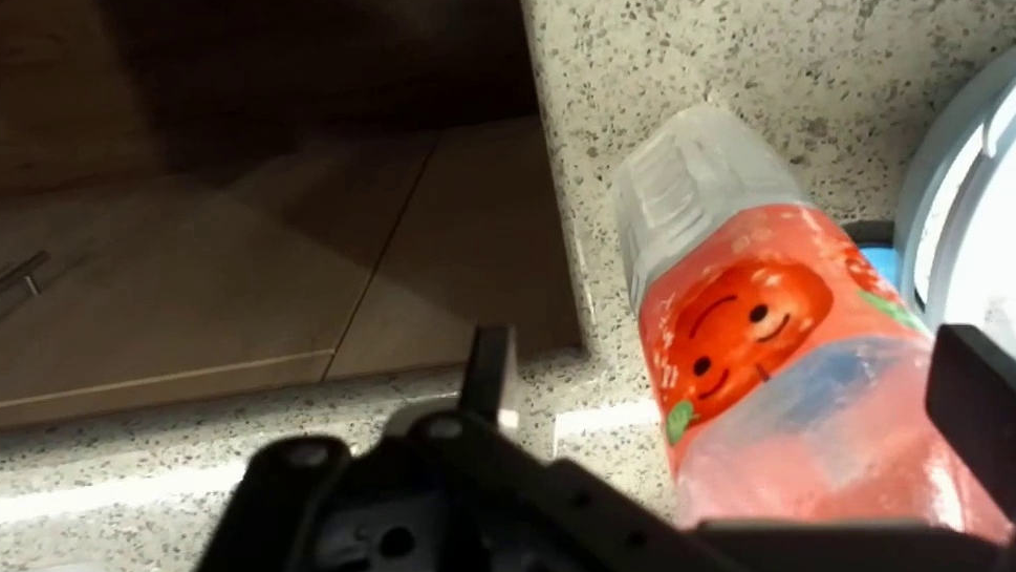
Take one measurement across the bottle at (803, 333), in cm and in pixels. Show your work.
Physical span ≈ 7.4 cm
Opposite edges: (648, 368), (907, 310)
Span in the image = √((907 - 648)² + (368 - 310)²) = 265 px
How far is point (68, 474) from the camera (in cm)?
46.1
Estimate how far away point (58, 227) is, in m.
0.97
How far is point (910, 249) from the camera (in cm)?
31.4
